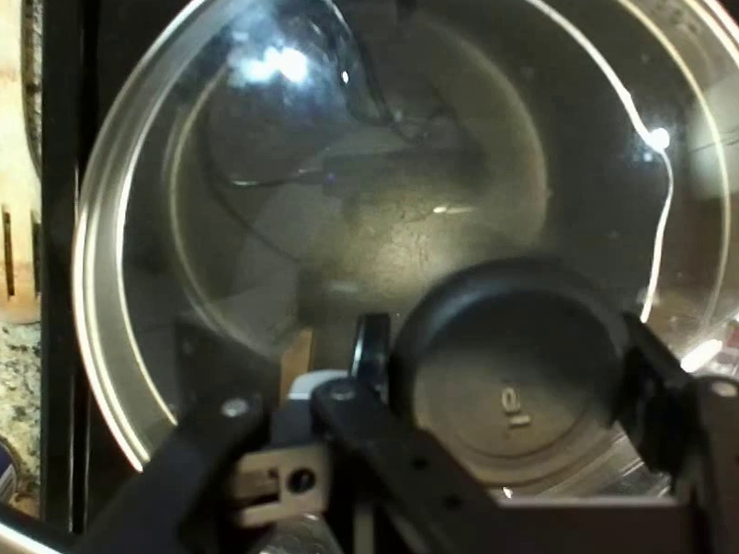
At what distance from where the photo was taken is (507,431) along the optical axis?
143 mm

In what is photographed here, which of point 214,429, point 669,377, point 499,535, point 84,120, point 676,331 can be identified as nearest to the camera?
point 499,535

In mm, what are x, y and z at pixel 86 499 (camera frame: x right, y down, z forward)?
(-157, 124, 375)

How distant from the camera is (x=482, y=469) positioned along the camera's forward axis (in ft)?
0.47

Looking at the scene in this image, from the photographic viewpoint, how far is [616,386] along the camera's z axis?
14.4 centimetres

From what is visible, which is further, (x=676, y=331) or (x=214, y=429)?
(x=676, y=331)

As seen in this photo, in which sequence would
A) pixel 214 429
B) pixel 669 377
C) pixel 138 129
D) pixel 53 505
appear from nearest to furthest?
pixel 214 429 → pixel 669 377 → pixel 138 129 → pixel 53 505

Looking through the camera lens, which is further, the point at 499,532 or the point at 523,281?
the point at 523,281

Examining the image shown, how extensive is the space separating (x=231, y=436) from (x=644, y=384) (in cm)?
9.0

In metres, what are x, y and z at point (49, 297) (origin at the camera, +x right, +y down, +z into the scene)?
(-0.158, 0.010, 0.334)

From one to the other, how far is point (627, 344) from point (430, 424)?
5.1cm

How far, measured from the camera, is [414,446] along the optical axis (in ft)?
0.32

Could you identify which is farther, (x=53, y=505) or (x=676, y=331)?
(x=53, y=505)

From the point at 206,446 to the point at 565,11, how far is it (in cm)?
15.4

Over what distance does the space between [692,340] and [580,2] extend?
11.3 cm

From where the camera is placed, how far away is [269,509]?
0.12 meters

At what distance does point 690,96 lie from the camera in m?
0.19

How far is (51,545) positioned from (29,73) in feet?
0.77

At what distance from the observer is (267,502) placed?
11.4 cm

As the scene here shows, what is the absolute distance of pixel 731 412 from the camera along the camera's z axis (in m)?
0.12

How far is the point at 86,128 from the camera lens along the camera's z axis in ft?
1.02

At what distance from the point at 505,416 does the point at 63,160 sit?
9.92 inches

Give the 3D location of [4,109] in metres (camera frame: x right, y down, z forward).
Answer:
(-0.190, -0.087, 0.354)
